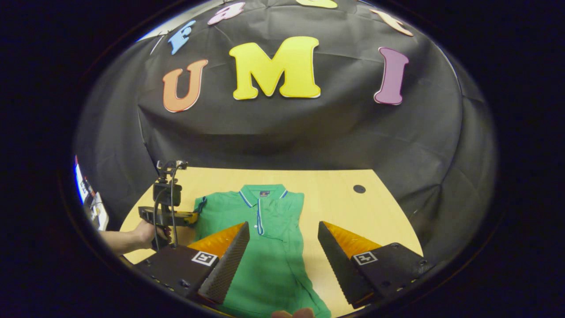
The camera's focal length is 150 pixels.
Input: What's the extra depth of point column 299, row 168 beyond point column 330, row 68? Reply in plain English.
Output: 29.4cm.
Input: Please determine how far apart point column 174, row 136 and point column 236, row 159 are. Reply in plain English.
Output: The distance is about 42.3cm.
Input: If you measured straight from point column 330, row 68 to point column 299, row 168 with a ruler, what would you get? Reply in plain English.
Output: It's about 51.7cm.
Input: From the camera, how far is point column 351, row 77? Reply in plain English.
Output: Point column 351, row 77 sits about 37.9cm away.
